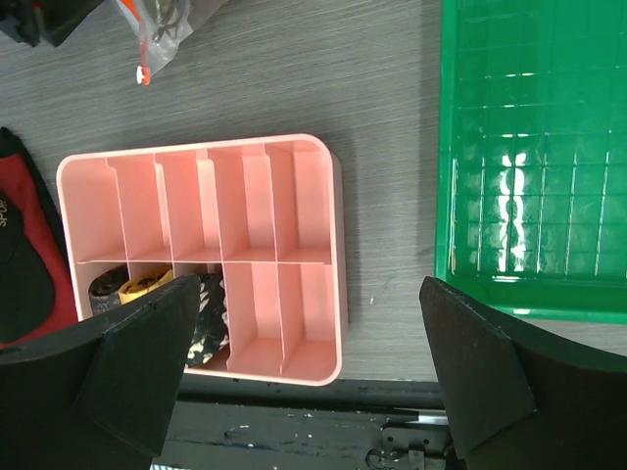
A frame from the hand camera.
I need the actual distance from the spot at pixel (321, 219) to the black cap located at (22, 289), not the on-screen one.
=> 40.4cm
I need the actual distance from the spot at pixel (229, 121) to the spot at pixel (37, 59), not the on-screen one.
=> 28.5cm
I need the actual distance from the spot at pixel (24, 190) to the spot at pixel (80, 181), not the on-screen one.
=> 13.9cm
I need the actual distance from the spot at pixel (104, 276) to the spot at pixel (516, 39), not the on-screen one.
=> 49.9cm
